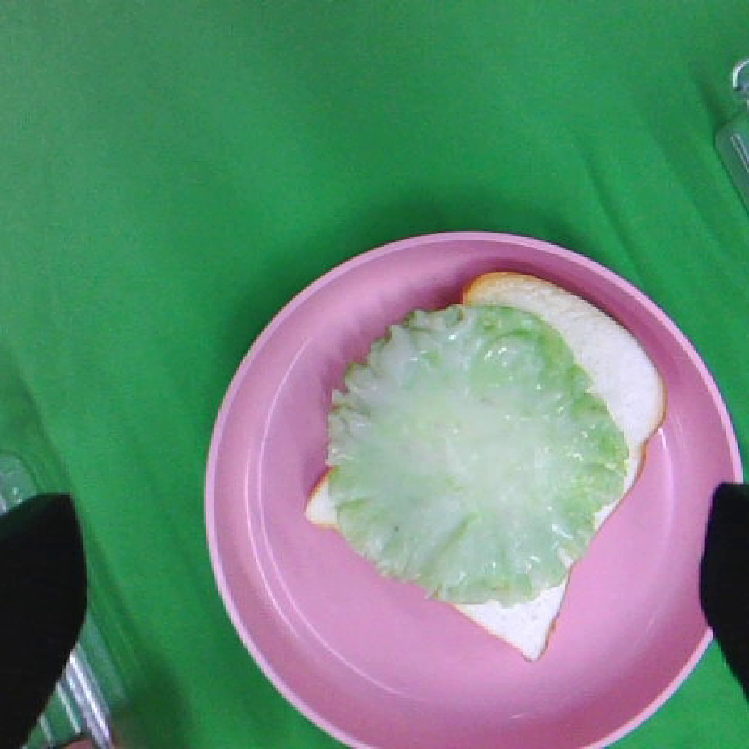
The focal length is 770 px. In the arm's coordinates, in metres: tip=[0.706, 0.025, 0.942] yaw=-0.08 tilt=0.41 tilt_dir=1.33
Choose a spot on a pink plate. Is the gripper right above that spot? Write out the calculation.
Pink plate: at (376, 662)
Going straight down, the gripper lands at: (350, 440)
Gap right in the image ~ 0.013 m
Gap up in the image ~ -0.089 m
Image right, in the arm's axes = (cos(yaw), sin(yaw)) = (cos(-0.08), sin(-0.08)) = (0.997, -0.080)
Image up, in the arm's axes = (-sin(yaw), cos(yaw)) = (0.080, 0.997)
Move = gap right * image right + gap up * image up = 0.013 * (0.997, -0.080) + (-0.089) * (0.080, 0.997) = (0.006, -0.090) m
Target = tip + move = (0.706, 0.025) + (0.006, -0.090) = (0.712, -0.065) m
Length of the move = sqrt(0.006**2 + (-0.090)**2) = 0.090 m
Lined up (within 0.02 m)? 0.090 >= 0.02, so no
